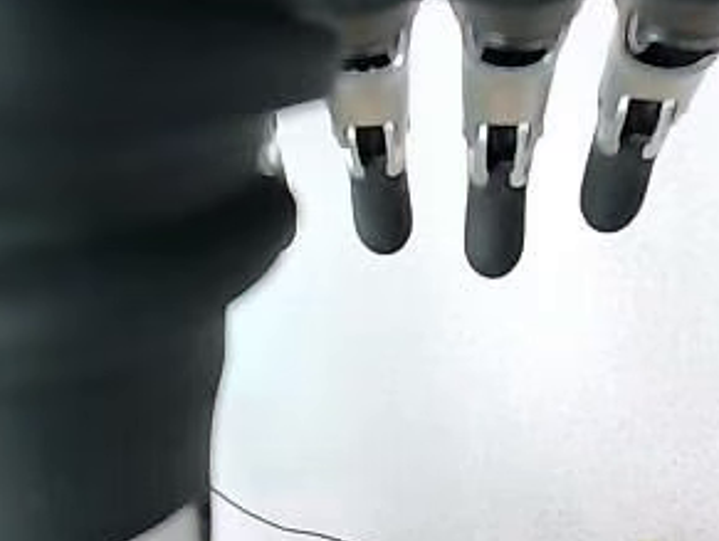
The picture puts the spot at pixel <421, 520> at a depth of one hundred six centimetres.
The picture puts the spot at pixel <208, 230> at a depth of six centimetres.
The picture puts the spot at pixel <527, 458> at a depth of ninety-one centimetres.
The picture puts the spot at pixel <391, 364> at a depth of one hundred fourteen centimetres.
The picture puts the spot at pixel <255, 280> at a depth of seven centimetres.
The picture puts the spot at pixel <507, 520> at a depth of ninety-three centimetres.
